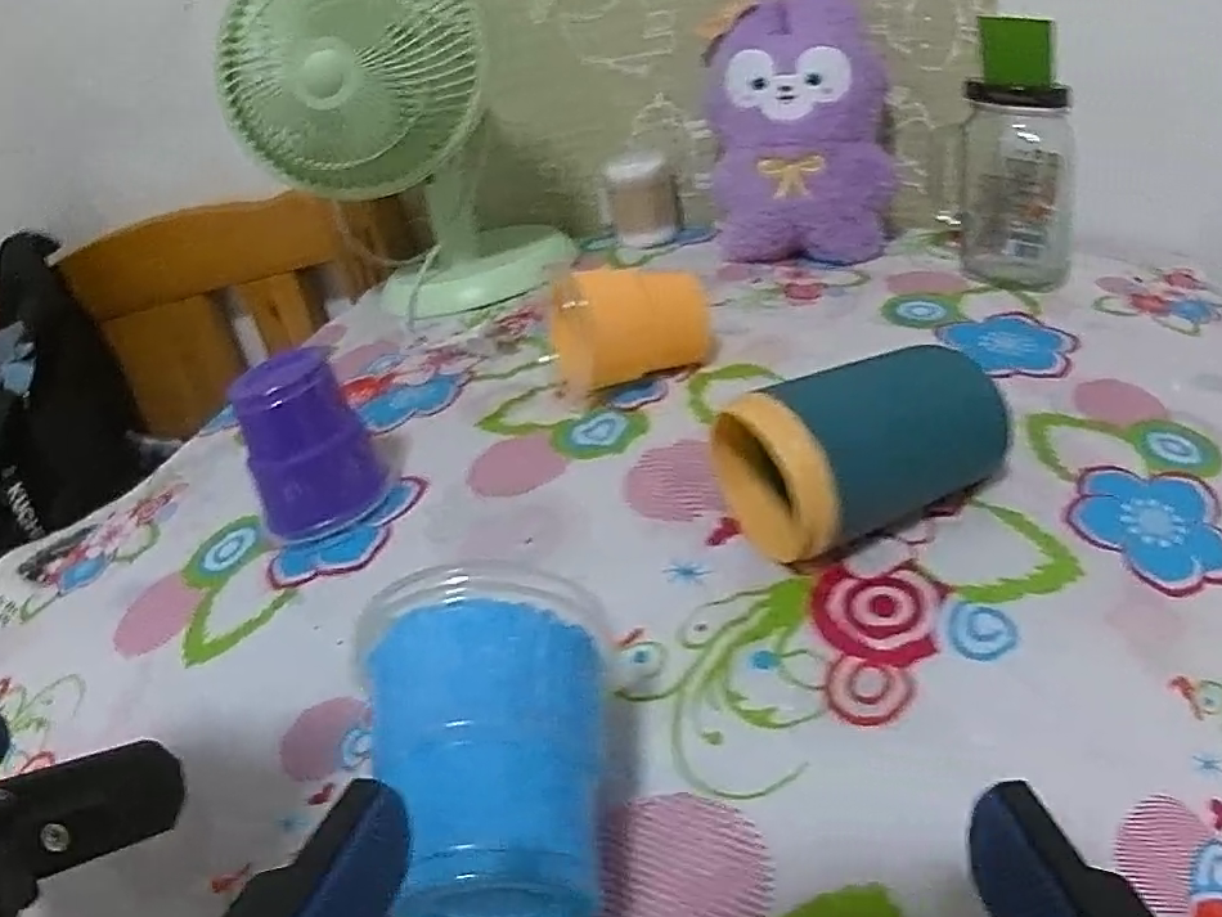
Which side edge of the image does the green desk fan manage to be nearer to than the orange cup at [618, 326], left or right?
Left
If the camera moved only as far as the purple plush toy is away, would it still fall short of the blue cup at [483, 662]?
No
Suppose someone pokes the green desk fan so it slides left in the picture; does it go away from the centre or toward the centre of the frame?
Away from the centre
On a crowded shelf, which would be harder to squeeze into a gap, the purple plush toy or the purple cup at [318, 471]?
The purple plush toy
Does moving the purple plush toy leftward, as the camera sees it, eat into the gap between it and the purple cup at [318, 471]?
Yes
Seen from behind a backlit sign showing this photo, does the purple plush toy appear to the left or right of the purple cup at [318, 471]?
Left
